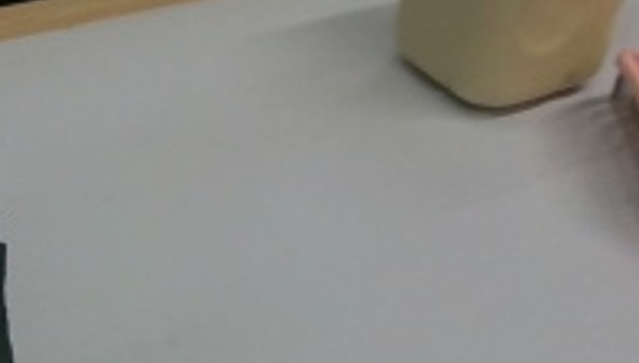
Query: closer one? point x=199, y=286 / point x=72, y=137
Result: point x=199, y=286
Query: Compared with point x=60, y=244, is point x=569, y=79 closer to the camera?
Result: no
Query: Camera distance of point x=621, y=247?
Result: ~263 mm
